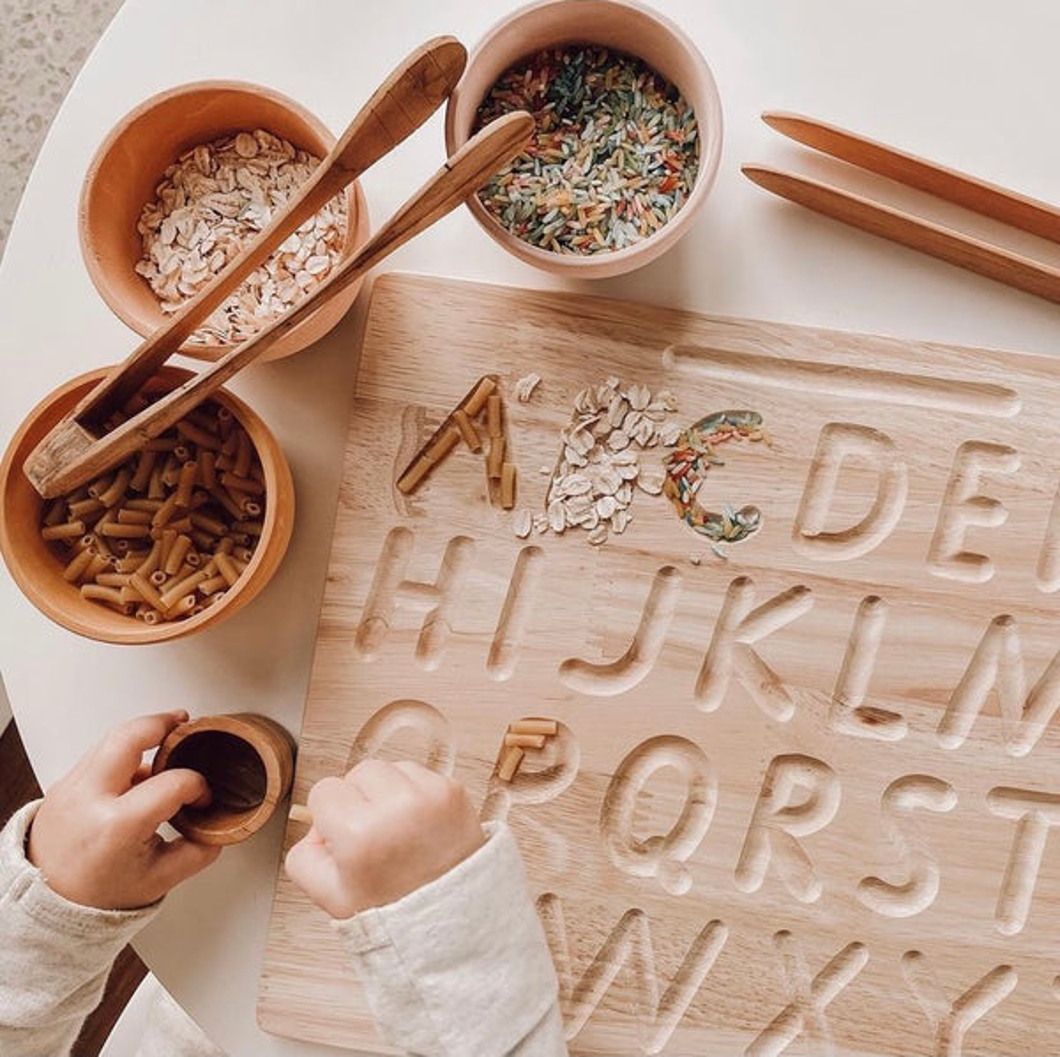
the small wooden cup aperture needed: 5cm
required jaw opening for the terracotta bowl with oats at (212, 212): 10cm
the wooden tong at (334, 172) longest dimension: 19cm
